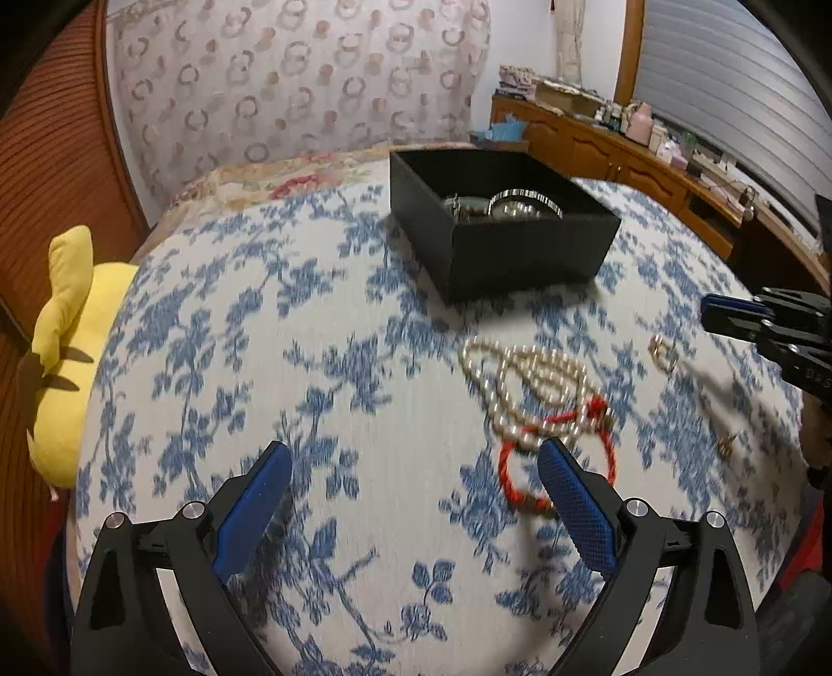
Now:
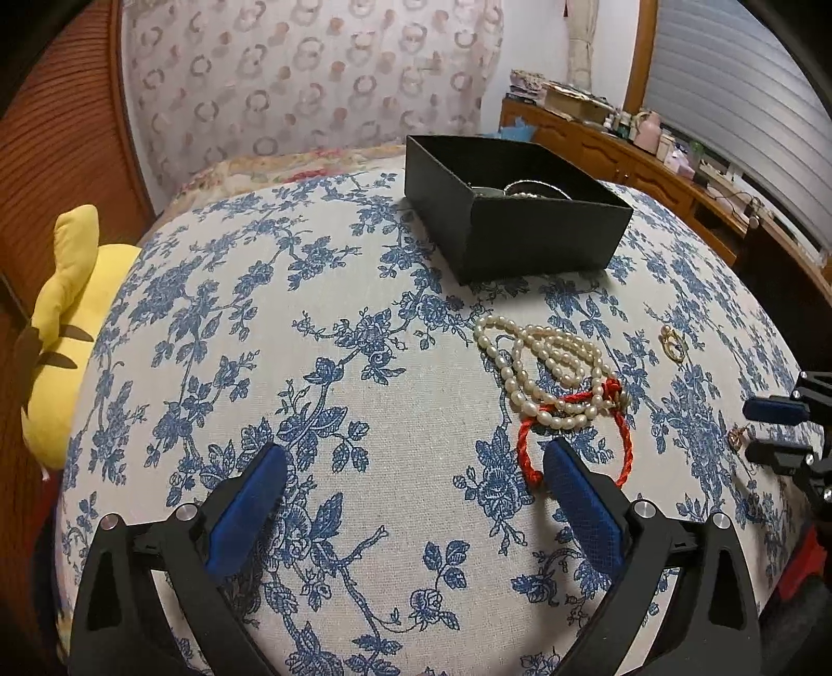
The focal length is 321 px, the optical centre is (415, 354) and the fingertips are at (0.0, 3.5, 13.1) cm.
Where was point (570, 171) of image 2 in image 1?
[557, 182]
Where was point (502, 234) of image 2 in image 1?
[485, 256]
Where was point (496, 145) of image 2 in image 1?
[482, 157]
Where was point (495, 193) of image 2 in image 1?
[481, 205]
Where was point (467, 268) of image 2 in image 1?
[453, 288]
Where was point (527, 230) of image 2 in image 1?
[510, 250]
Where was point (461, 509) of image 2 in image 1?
[446, 531]
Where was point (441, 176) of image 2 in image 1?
[424, 198]
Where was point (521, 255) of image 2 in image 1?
[506, 273]
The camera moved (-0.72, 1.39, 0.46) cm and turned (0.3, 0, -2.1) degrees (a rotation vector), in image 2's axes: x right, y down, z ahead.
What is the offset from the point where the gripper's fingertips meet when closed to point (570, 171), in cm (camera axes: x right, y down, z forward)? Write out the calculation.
Same point in image 1: (557, 182)
Lens distortion: too large to triangulate
Depth ≈ 21.0 cm
Right of the camera ≈ 12.8 cm
Down from the camera ≈ -15.0 cm
Offset = (right, down, depth) - fingertips = (12.8, -15.0, 21.0) - (0.0, 3.5, 13.1) = (12.8, -18.5, 7.9) cm
Between the fingers? no
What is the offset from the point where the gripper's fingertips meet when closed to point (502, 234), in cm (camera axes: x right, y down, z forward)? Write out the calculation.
Same point in image 1: (485, 256)
Lens distortion: too large to triangulate
Depth ≈ 15.9 cm
Right of the camera ≈ 4.6 cm
Down from the camera ≈ -6.4 cm
Offset = (right, down, depth) - fingertips = (4.6, -6.4, 15.9) - (0.0, 3.5, 13.1) = (4.6, -9.9, 2.8) cm
Between the fingers? no
